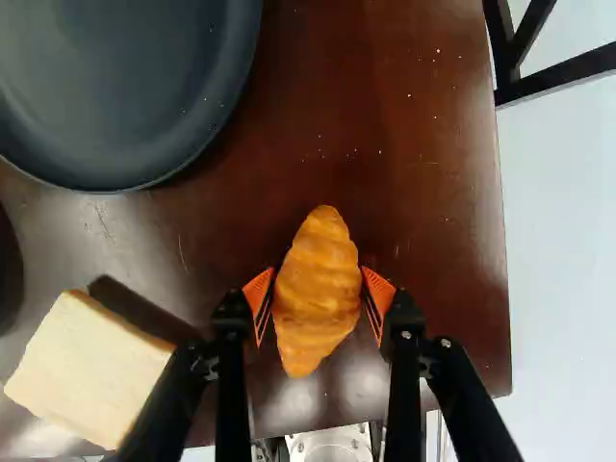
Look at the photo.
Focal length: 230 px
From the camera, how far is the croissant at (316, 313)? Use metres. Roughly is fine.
0.15 m
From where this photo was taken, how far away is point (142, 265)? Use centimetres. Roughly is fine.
20 cm
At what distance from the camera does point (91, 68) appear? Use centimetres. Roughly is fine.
16 cm
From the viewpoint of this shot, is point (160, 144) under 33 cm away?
Yes
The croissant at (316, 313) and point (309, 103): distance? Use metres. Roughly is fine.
0.15 m
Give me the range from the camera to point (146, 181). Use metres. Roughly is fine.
0.17 m
